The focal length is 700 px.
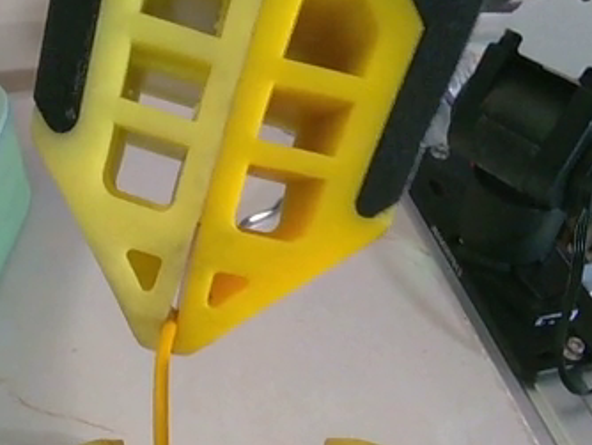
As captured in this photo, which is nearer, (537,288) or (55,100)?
(55,100)

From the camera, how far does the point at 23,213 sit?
1.500ft

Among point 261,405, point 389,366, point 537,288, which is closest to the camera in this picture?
point 261,405

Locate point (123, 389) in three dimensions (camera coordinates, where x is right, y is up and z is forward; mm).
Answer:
(-97, -94, 384)

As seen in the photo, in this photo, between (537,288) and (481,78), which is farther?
(537,288)

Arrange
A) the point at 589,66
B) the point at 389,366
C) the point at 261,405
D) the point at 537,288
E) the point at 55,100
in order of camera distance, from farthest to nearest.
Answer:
the point at 537,288, the point at 389,366, the point at 261,405, the point at 589,66, the point at 55,100

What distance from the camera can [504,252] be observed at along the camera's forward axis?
1.459 feet

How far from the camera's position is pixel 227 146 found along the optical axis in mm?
90

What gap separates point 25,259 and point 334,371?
0.210 metres

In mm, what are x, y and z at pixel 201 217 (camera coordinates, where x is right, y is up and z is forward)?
(-13, 1, 93)

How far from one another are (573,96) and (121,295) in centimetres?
32.3

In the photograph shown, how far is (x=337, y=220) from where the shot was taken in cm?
9.5

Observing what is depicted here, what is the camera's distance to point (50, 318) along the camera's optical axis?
411 mm

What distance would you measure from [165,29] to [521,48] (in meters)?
0.328

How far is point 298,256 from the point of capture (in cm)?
9.6

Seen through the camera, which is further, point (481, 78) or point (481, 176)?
point (481, 176)

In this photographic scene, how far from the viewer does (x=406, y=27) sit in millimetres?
87

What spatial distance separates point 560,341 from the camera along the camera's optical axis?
16.61 inches

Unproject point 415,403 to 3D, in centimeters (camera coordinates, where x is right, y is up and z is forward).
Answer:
(6.6, -10.1, 39.9)

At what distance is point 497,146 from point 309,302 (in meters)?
0.145

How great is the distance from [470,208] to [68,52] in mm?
387

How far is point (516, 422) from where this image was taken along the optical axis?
15.67 inches
